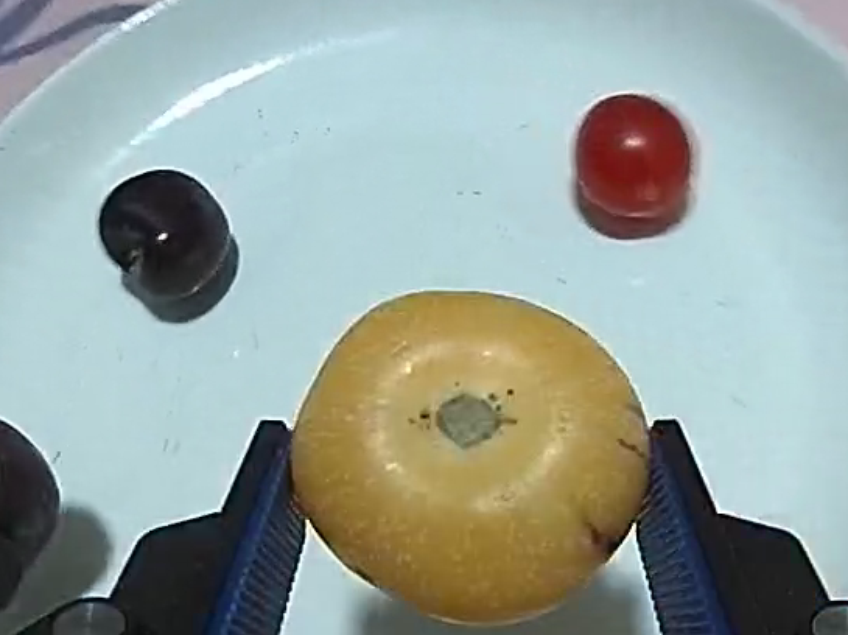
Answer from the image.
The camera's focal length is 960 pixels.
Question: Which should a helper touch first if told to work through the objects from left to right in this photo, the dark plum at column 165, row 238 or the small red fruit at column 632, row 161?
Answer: The dark plum

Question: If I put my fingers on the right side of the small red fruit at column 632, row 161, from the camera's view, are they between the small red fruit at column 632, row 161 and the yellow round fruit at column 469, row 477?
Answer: No

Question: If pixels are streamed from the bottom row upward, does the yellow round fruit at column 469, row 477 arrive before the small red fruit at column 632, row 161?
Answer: Yes

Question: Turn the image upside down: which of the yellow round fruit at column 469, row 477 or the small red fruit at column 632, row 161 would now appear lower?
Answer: The small red fruit

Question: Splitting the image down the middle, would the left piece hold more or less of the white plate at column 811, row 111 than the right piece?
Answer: Less

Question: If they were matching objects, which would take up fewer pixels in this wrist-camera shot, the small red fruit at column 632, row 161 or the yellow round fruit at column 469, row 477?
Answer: The small red fruit

